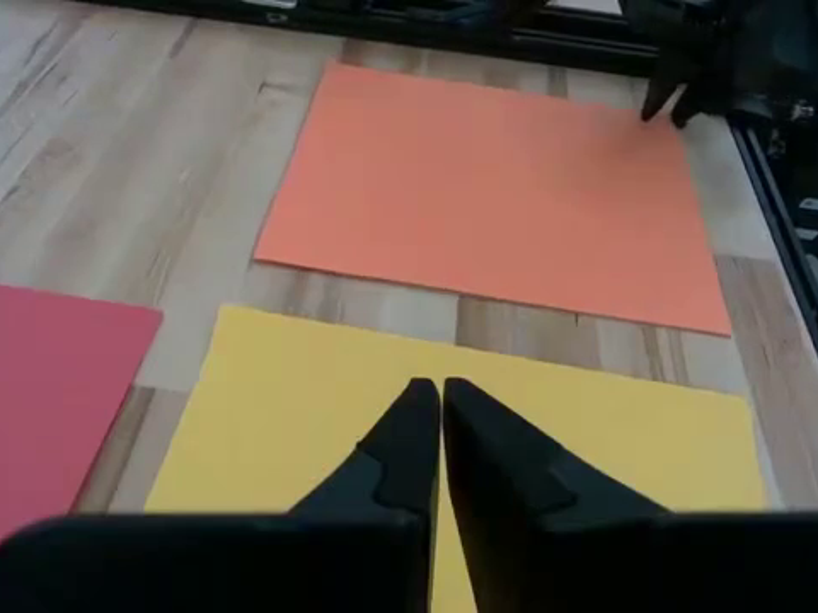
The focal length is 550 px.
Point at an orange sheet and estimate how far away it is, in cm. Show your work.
Position in the image: (489, 193)
Edges: (292, 160), (702, 227)
Size in the image = √((702 − 292)² + (227 − 160)²) = 415 px
Actual size ≈ 30.7 cm
Depth = focal length × actual size / size in the image = 550 × 30.7 / 415 = 40.7 cm
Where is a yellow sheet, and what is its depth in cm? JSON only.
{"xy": [305, 377], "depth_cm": 30.8}
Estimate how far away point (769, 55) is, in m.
0.37
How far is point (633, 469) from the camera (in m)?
0.29
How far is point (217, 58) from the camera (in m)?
0.48
